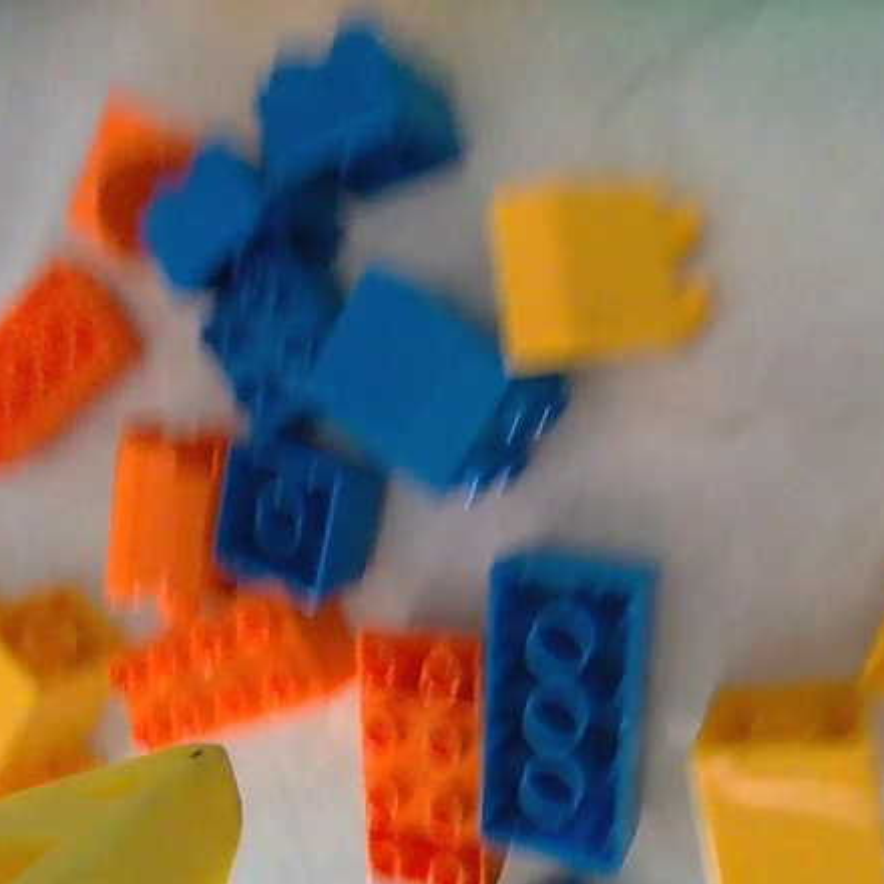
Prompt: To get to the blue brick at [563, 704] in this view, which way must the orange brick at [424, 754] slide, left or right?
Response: right

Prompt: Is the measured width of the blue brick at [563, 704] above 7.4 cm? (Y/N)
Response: N

